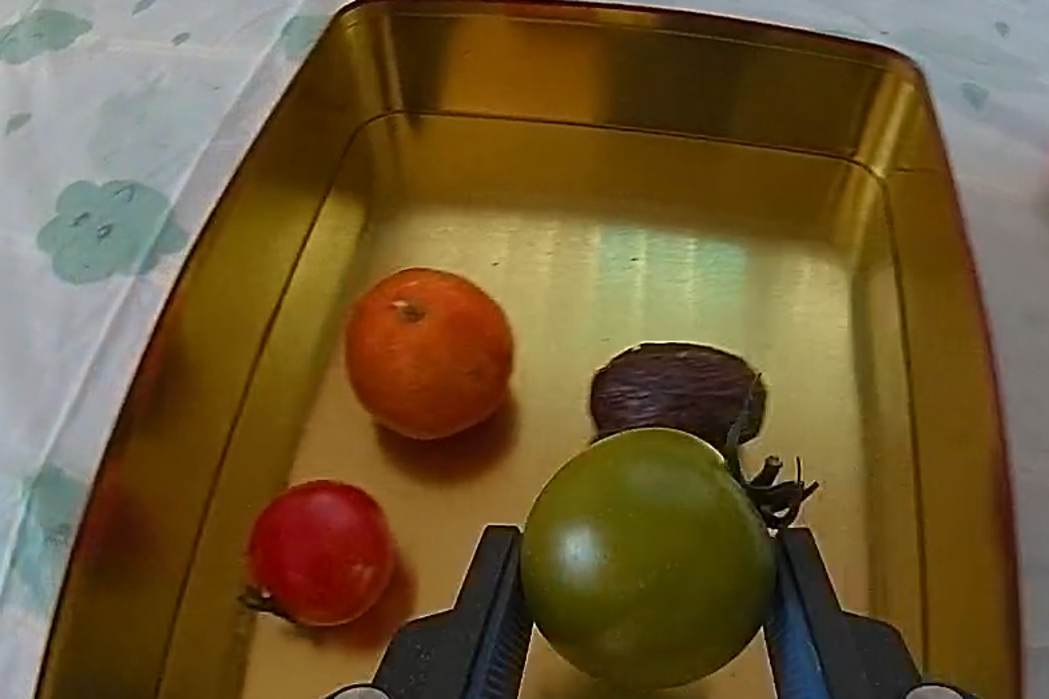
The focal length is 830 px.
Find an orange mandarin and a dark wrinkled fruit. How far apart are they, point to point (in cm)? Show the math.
Orange mandarin: at (430, 352), depth ≈ 17.7 cm
Dark wrinkled fruit: at (674, 389), depth ≈ 18.1 cm
Gap across the image ≈ 5.4 cm
Depth gap = 18.1 - 17.7 = 0.4 cm
Distance = sqrt(gap across the image^2 + depth gap^2) = sqrt(5.4^2 + 0.4^2) = 5.4 cm
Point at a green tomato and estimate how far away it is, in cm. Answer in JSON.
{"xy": [648, 556], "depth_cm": 10.1}
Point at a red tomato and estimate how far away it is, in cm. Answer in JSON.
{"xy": [321, 552], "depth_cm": 15.5}
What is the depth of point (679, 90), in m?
0.248
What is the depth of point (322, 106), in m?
0.220
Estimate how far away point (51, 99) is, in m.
0.266
